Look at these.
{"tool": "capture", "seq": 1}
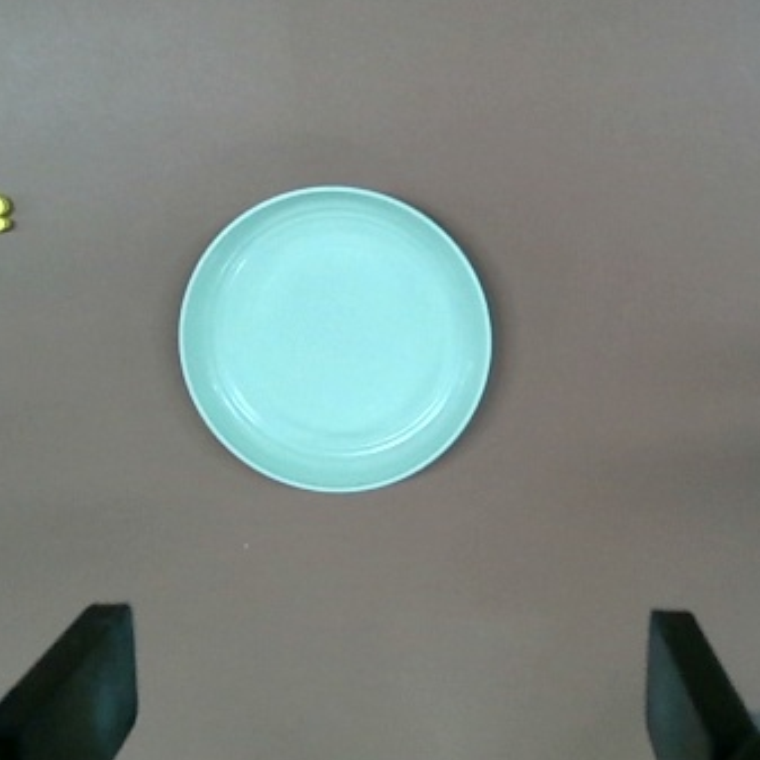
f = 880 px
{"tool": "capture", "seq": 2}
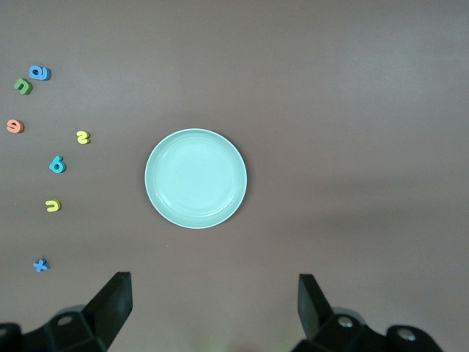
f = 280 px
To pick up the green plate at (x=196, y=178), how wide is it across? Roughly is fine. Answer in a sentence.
Edge to edge, the green plate at (x=196, y=178) spans 8 inches.

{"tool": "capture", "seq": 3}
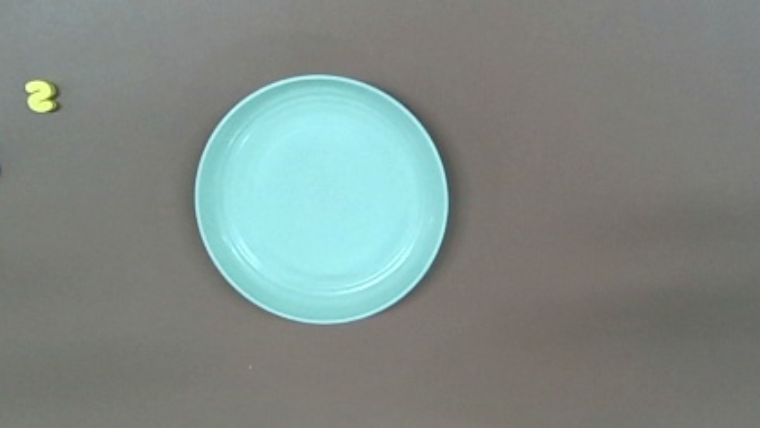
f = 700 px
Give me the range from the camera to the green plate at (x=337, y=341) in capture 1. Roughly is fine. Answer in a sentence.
Relative to the camera, the green plate at (x=337, y=341) in capture 1 sits at a depth of 23 inches.

